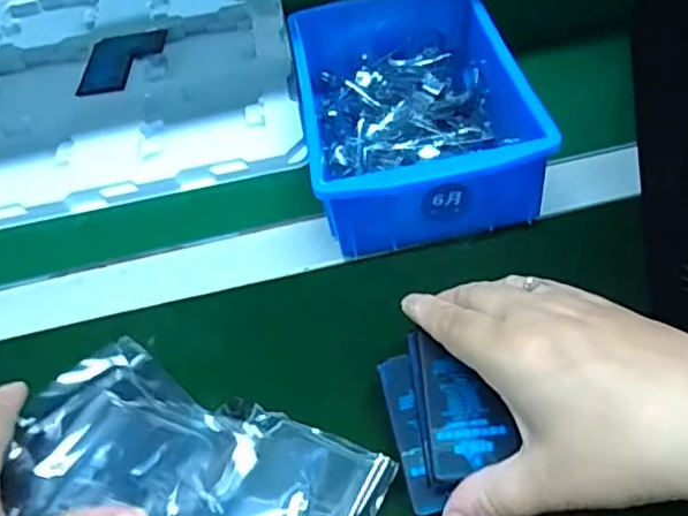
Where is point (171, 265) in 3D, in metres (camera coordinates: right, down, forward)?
(-0.107, 0.005, 0.426)

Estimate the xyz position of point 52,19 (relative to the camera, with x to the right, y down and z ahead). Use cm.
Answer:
(-28.3, -23.3, 66.8)

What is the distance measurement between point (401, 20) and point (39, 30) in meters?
0.381

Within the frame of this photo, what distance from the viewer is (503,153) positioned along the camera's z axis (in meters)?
0.353

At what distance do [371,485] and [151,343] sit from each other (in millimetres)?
156

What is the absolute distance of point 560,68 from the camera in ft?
1.600

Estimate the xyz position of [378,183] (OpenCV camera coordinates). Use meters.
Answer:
(0.018, -0.039, 0.356)

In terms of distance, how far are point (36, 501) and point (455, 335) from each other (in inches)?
7.25

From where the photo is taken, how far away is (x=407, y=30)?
0.490m

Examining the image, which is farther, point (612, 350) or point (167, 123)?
point (167, 123)

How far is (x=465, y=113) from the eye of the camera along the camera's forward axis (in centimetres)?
42.5

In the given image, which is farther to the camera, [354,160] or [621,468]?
[354,160]

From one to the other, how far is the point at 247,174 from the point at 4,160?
0.656 ft

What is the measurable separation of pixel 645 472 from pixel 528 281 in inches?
3.76

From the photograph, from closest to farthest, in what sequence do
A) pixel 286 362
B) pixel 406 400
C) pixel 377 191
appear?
pixel 406 400, pixel 377 191, pixel 286 362

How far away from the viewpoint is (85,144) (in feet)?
1.637

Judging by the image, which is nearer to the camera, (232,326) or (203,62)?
(232,326)

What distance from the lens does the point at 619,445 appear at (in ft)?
0.711

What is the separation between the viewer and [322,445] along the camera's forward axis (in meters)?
0.316

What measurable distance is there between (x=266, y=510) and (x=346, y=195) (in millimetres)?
158

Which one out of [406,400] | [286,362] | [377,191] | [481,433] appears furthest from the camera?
[286,362]

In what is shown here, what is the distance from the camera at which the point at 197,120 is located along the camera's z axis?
1.697 feet

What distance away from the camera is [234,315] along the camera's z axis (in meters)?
0.389
